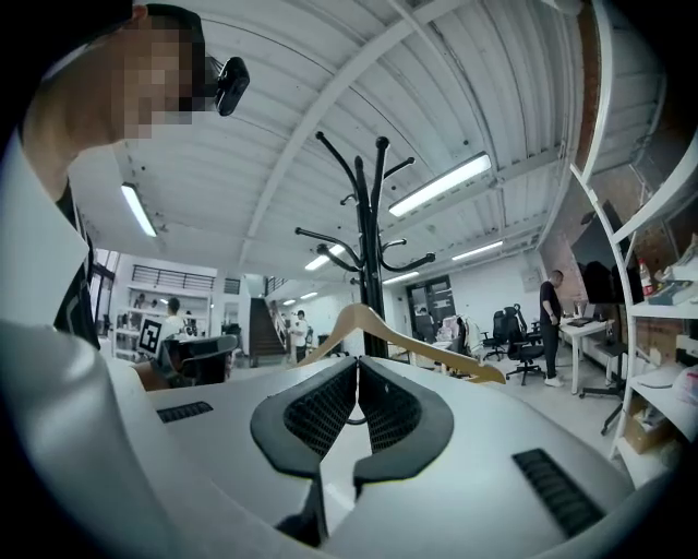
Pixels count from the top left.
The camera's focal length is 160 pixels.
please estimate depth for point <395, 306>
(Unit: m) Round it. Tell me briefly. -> Estimated at 4.8 metres.
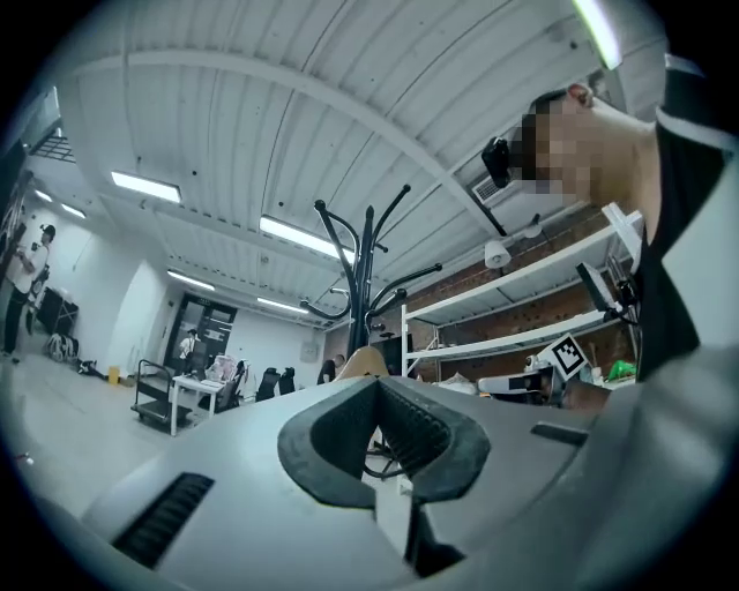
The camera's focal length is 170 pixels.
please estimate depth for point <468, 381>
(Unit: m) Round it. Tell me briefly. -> Estimated at 1.5 metres.
